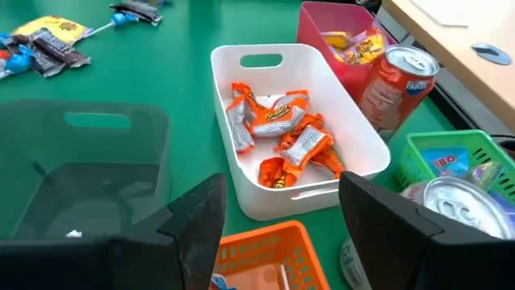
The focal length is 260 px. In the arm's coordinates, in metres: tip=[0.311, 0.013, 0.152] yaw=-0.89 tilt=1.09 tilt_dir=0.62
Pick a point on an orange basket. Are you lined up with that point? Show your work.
Orange basket: at (267, 258)
Where the gripper would land, going straight down: (247, 282)
Error right in the picture ~ 0.017 m
Error up in the picture ~ 0.017 m
Picture right, in the arm's axes = (cos(yaw), sin(yaw)) = (cos(-0.89), sin(-0.89)) = (0.629, -0.777)
Picture up, in the arm's axes = (-sin(yaw), cos(yaw)) = (0.777, 0.629)
Move = error right * picture right + error up * picture up = 0.017 * (0.629, -0.777) + 0.017 * (0.777, 0.629) = (0.024, -0.003) m
Target = tip + move = (0.311, 0.013) + (0.024, -0.003) = (0.335, 0.010) m
Distance to move = sqrt(0.024**2 + (-0.003)**2) = 0.024 m
Lined up (within 0.02 m)? 0.024 >= 0.02, so no
